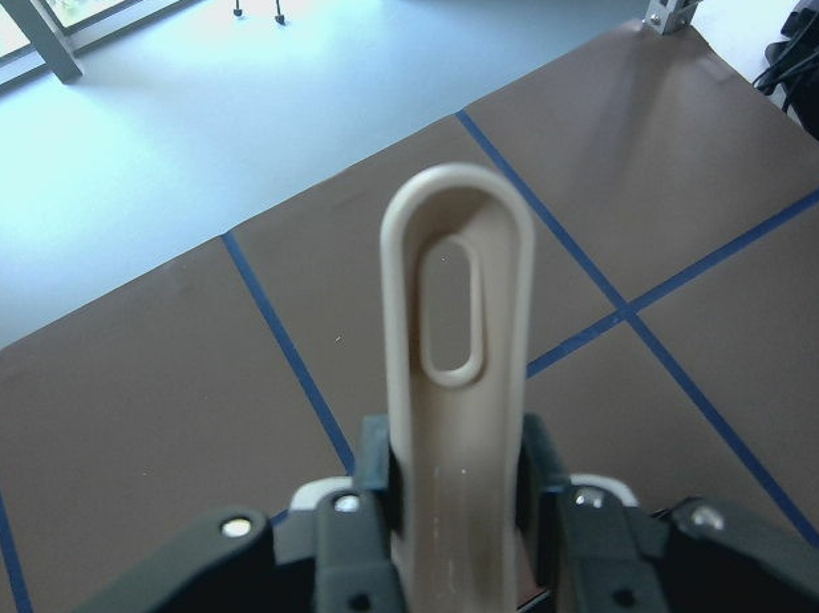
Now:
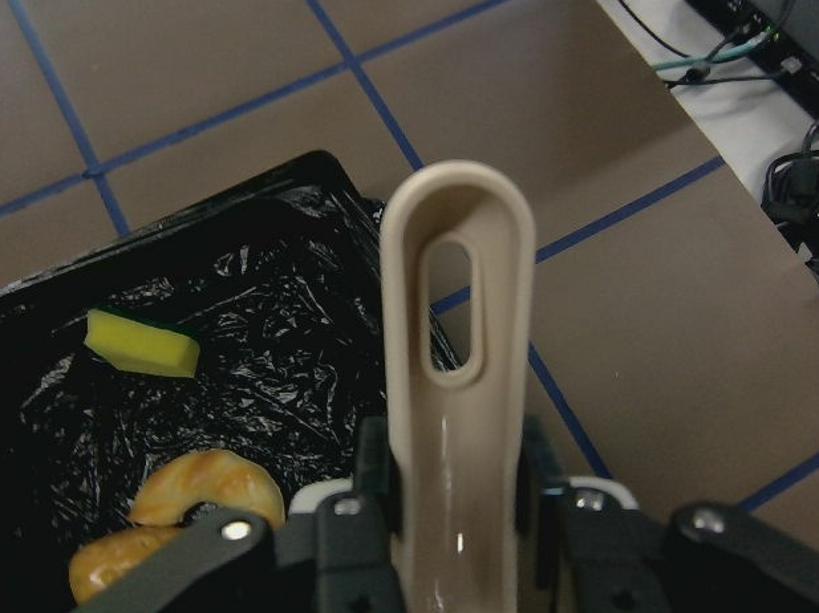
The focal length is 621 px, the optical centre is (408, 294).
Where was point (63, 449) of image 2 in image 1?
out of view
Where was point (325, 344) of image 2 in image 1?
out of view
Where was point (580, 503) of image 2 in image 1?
on the gripper
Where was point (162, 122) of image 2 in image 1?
hidden
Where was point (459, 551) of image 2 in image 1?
moved
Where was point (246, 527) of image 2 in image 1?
on the gripper
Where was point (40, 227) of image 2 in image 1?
hidden
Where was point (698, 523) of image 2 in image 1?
on the gripper
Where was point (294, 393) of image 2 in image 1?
out of view
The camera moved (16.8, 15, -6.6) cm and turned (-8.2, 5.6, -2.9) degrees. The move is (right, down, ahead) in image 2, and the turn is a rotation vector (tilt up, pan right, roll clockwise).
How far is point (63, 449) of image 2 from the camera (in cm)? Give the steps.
In image 1: out of view, so can't triangulate
Depth by eye ≈ 44.7 cm
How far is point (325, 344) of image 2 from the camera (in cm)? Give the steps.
In image 1: out of view, so can't triangulate
Depth by eye ≈ 47.0 cm
